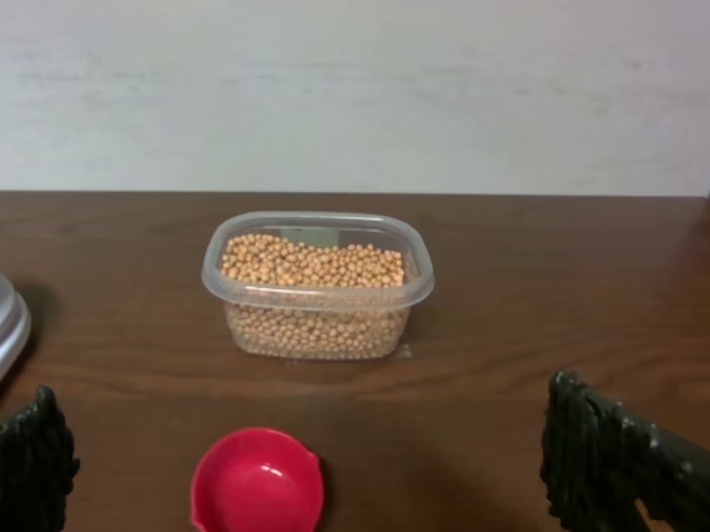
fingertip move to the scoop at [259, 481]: left by 1 in, then down by 6 in, then forward by 4 in
